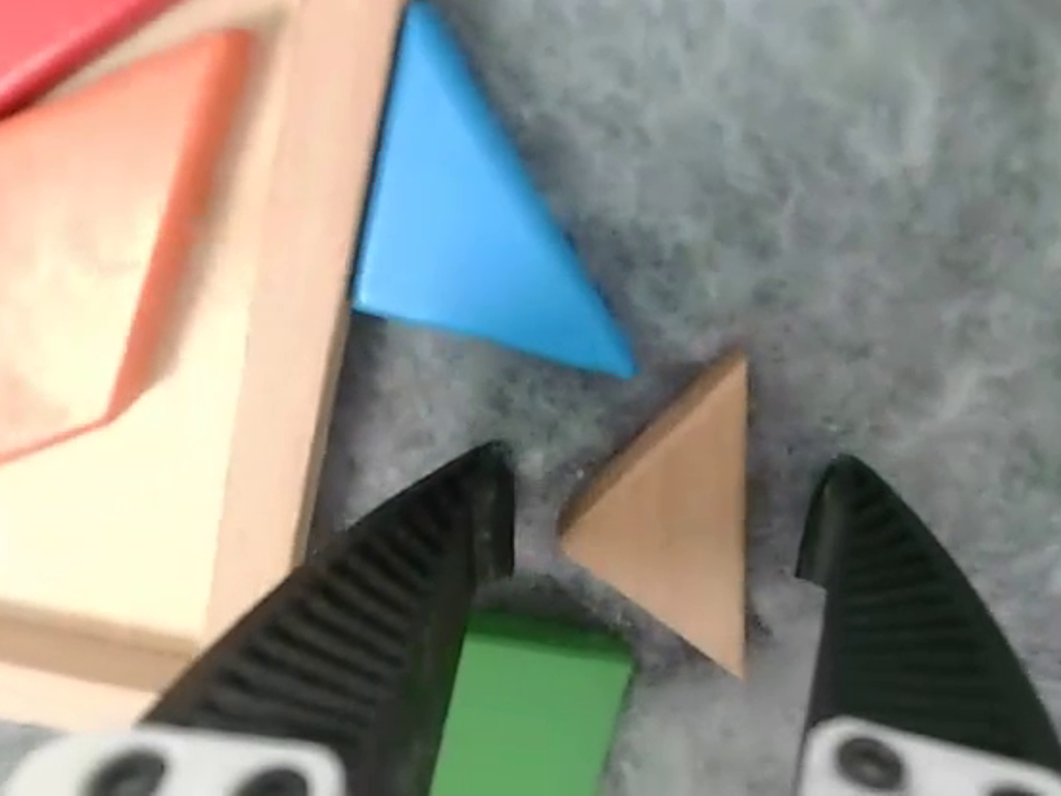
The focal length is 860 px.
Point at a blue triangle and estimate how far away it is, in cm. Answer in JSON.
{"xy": [457, 231], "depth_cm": 9.9}
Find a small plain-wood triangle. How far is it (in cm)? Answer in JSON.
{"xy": [674, 530], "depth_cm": 11.0}
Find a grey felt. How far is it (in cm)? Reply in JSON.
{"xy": [870, 125], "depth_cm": 10.2}
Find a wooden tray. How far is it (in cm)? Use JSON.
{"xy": [340, 223], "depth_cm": 10.0}
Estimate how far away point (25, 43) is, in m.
0.09
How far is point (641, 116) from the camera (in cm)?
10.2
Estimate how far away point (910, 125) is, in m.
0.10
